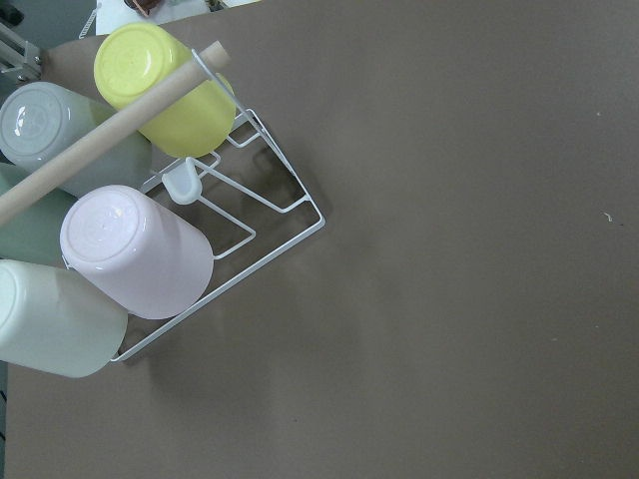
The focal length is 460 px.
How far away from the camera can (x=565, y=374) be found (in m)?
0.346

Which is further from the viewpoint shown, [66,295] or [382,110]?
[382,110]

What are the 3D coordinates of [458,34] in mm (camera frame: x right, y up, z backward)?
(124, 186, -414)

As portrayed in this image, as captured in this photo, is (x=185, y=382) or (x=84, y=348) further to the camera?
(x=185, y=382)

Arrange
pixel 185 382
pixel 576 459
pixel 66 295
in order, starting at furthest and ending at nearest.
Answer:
pixel 185 382 > pixel 576 459 > pixel 66 295

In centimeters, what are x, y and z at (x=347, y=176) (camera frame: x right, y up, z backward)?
(2.5, 5.8, -41.0)

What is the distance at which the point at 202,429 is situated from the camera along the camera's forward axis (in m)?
0.392

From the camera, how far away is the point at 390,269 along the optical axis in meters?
0.387

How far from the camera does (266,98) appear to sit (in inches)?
17.34

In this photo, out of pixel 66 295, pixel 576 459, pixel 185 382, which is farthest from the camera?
pixel 185 382

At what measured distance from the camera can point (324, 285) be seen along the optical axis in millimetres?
395

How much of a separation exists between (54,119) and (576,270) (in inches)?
15.03

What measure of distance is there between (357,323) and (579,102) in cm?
25.9

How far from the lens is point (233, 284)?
411mm

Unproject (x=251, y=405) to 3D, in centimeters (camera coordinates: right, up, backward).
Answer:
(-5.8, -13.7, -38.8)

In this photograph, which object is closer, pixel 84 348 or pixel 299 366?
pixel 84 348

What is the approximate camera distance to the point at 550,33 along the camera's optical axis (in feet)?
1.305

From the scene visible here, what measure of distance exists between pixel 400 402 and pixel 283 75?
311 mm

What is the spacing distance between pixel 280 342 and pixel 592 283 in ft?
0.823

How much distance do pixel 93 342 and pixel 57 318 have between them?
0.034 m

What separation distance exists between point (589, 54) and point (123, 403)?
50.1cm

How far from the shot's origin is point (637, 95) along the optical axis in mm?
374

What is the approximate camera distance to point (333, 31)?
1.442ft
